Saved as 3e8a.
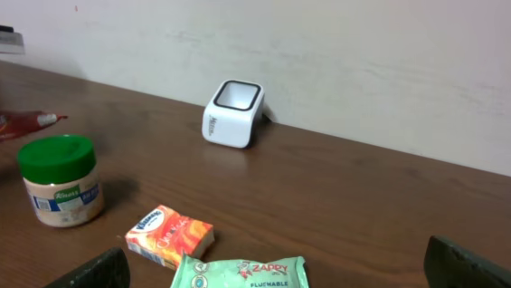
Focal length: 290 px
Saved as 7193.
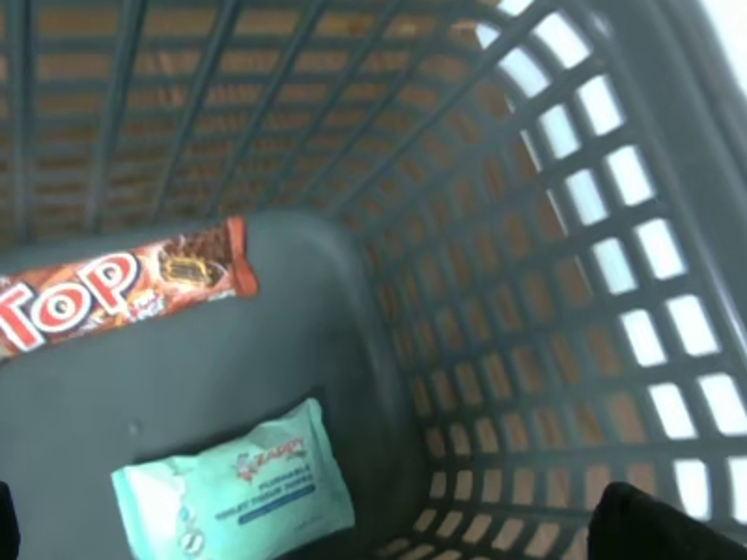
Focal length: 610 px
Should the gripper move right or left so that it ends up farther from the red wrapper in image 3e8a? right
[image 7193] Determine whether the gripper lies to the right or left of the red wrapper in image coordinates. right
